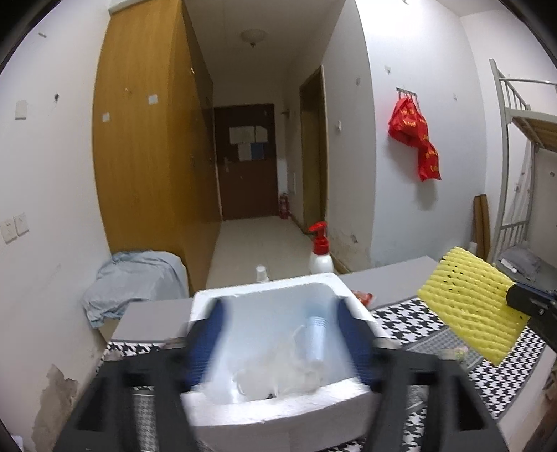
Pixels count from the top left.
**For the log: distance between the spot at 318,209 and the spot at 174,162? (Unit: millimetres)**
It's about 2002 mm.

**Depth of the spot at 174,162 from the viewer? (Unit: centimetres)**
It's 127.3 cm away.

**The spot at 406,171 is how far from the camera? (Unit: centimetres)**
It's 131.3 cm away.

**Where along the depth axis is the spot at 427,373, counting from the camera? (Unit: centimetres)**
Approximately 5.0 cm.

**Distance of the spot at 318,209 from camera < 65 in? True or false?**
False.

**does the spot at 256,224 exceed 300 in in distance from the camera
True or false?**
False.

